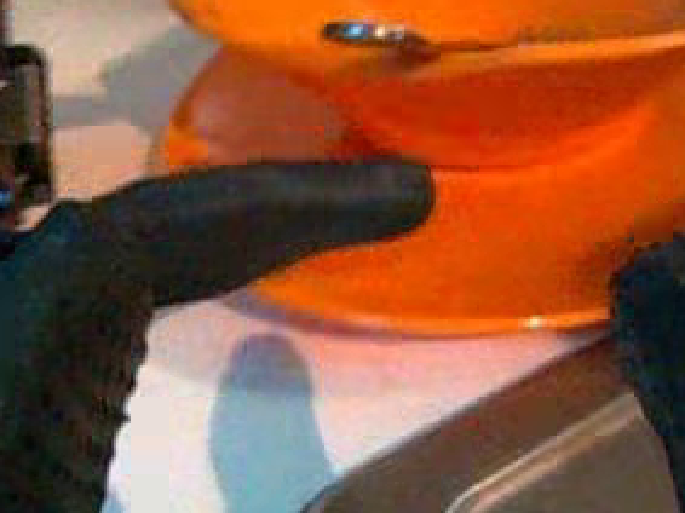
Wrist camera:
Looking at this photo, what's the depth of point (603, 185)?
11.0 inches
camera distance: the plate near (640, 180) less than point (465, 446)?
no
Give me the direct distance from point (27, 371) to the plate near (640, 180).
9.3 inches
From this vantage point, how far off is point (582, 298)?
9.1 inches
